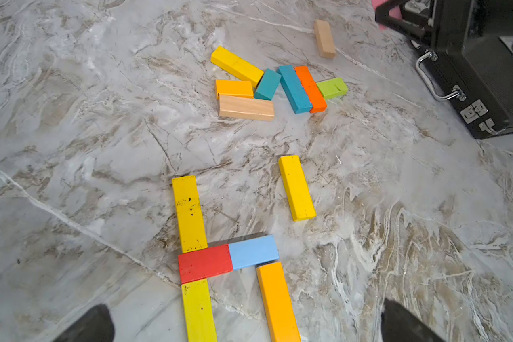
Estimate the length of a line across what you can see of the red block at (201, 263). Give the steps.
Physical span ≈ 5.9 cm
Endpoints: (179, 269), (230, 257)
Span in the image = √((230 - 179)² + (269 - 257)²) = 52 px
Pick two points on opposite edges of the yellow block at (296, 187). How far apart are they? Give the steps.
Physical span ≈ 9.1 cm
Endpoints: (288, 155), (305, 219)
Span in the image = √((305 - 288)² + (219 - 155)²) = 66 px
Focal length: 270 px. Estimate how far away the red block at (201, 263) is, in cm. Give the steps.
Distance = focal length × physical span / span in the image = 270 × 5.9 / 52 = 30.6 cm
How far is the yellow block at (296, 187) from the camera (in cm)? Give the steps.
Distance = focal length × physical span / span in the image = 270 × 9.1 / 66 = 37.2 cm
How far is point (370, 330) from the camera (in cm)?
34.0
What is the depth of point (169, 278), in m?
0.310
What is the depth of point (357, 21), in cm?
63.8
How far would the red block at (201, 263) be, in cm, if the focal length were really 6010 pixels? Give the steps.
Distance = focal length × physical span / span in the image = 6010 × 5.9 / 52 = 681.9 cm
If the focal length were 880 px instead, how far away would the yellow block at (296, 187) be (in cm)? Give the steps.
Distance = focal length × physical span / span in the image = 880 × 9.1 / 66 = 121.3 cm
